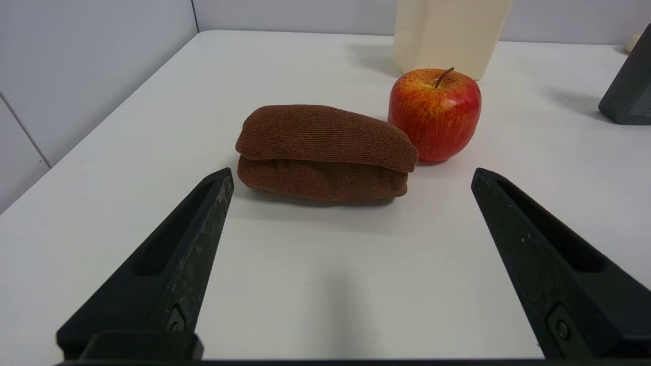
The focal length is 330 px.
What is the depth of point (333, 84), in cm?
42.5
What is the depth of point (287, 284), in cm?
20.5
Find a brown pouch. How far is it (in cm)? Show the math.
Position in the image: (324, 154)
Edges: (239, 137), (413, 170)
Size in the image = sqrt((413 - 239)^2 + (170 - 137)^2) = 177 px
Real size: about 11.9 cm
Depth = focal length * real size / size in the image = 330 * 11.9 / 177 = 22.2 cm
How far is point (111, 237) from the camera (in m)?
0.230
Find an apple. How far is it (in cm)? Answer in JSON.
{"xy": [435, 99], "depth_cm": 25.6}
